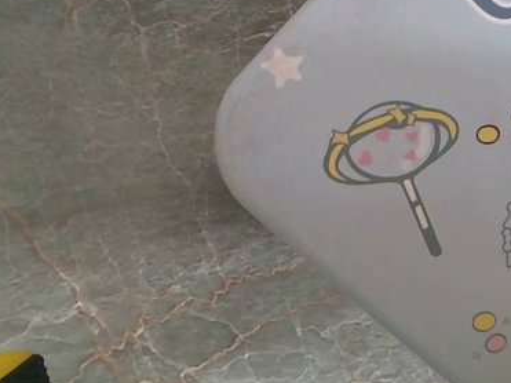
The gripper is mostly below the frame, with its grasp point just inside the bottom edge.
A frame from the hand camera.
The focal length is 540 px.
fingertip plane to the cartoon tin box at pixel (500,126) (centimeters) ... 1.4
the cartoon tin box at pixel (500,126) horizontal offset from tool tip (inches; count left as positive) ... -1.2
